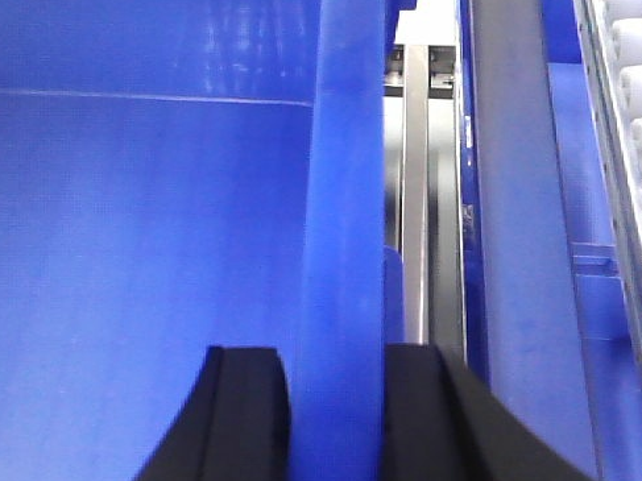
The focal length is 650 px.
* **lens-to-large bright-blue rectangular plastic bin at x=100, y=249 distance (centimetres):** 30.5
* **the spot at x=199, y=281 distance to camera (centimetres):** 29.6
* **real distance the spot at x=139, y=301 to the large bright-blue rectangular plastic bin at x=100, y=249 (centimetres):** 3.4
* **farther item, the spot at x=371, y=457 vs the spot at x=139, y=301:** spot at x=139, y=301
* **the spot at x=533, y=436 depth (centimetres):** 8.5
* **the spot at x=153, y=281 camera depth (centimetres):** 29.6
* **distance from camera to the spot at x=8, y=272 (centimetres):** 30.2
